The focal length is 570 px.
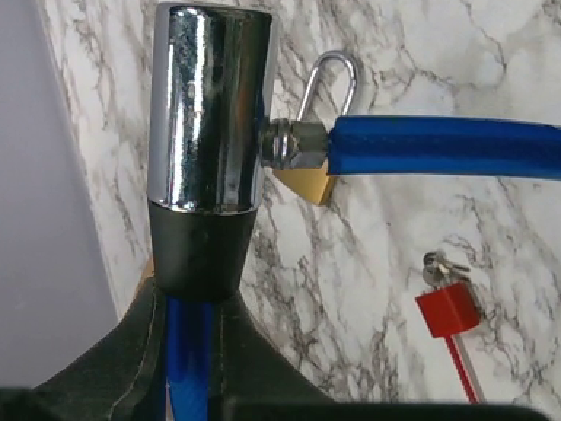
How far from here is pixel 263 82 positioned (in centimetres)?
10.9

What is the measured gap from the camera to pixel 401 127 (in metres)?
0.12

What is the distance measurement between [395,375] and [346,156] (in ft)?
1.19

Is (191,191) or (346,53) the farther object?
(346,53)

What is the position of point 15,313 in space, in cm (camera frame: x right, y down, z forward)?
(-32.9, 12.9, 67.6)

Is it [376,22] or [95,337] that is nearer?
[376,22]

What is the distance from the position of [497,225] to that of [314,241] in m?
0.16

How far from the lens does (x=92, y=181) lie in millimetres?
745

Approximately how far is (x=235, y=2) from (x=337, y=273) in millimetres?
252

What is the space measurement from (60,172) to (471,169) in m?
0.73

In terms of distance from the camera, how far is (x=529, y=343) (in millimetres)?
370

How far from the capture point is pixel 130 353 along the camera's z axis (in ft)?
0.30

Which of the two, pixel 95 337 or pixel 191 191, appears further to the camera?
pixel 95 337

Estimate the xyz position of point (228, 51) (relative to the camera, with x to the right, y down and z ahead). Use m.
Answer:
(-0.010, -0.028, 0.103)

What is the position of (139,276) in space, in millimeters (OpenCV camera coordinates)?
(-176, 82, 697)

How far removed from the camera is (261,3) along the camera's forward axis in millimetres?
485

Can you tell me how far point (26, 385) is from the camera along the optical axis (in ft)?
2.17

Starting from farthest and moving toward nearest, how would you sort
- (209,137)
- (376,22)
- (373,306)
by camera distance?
(373,306) > (376,22) > (209,137)

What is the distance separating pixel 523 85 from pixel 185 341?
29.8cm

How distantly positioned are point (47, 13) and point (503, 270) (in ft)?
2.23

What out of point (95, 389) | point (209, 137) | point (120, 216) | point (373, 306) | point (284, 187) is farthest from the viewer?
point (120, 216)

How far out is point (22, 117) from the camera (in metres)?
0.74

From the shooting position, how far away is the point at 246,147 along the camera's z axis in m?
0.11
